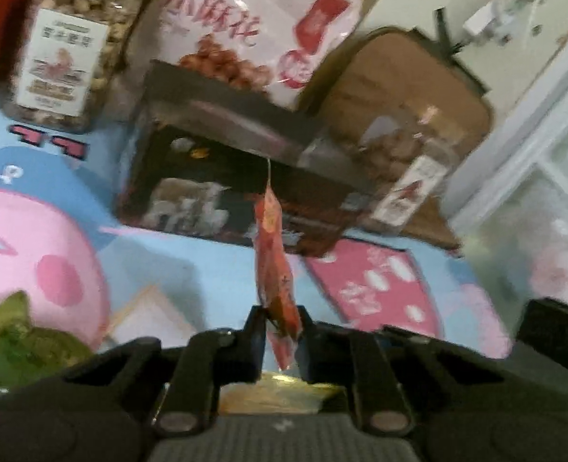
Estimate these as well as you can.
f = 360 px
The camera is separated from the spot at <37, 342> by 134 millimeters.
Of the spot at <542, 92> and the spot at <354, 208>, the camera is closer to the spot at <354, 208>.
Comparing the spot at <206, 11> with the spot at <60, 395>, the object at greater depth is the spot at <206, 11>.
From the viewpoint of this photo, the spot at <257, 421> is 61 millimeters away.
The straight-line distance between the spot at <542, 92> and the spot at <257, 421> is 777 millimeters.
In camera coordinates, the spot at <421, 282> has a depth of 427 millimeters.
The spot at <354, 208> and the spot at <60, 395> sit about 273 millimeters from each other.
